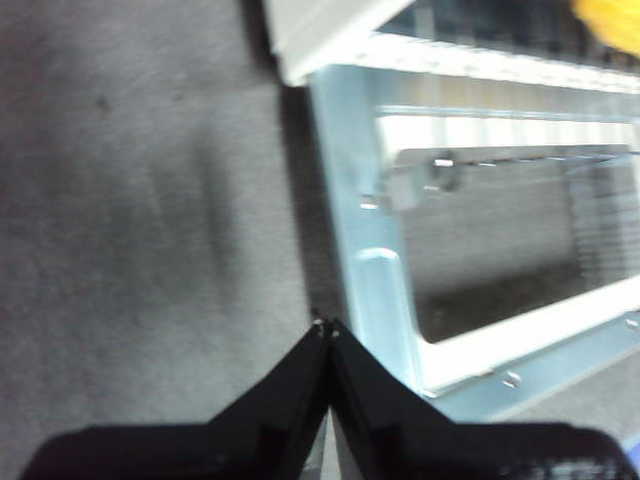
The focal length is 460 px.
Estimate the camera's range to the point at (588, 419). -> 12.7in
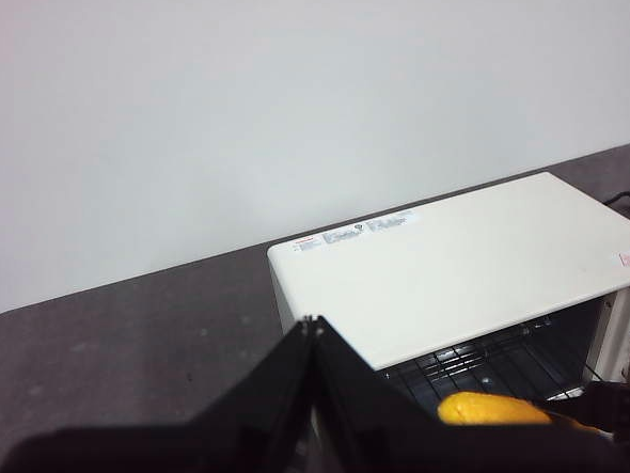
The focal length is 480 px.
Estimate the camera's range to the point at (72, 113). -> 27.7in
